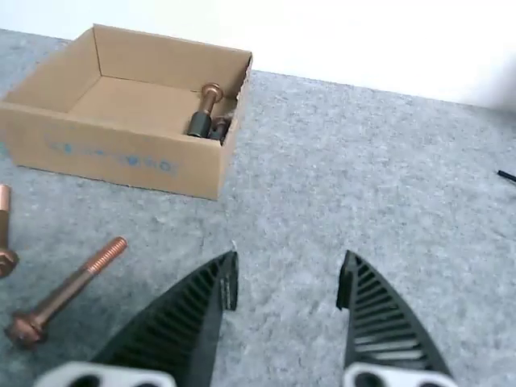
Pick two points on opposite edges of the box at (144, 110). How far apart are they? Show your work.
Physical size ≈ 15.6 cm
Opposite edges: (14, 87), (237, 127)
Size in the image = √((237 − 14)² + (127 − 87)²) = 227 px
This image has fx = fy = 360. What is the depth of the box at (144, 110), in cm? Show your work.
Depth = focal length × physical size ÷ size in the image = 360 × 15.6 ÷ 227 = 24.7 cm
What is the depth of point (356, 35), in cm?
40.1
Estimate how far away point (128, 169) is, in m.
0.25
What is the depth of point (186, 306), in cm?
9.8
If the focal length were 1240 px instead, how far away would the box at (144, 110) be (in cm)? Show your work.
Depth = focal length × physical size ÷ size in the image = 1240 × 15.6 ÷ 227 = 85.2 cm
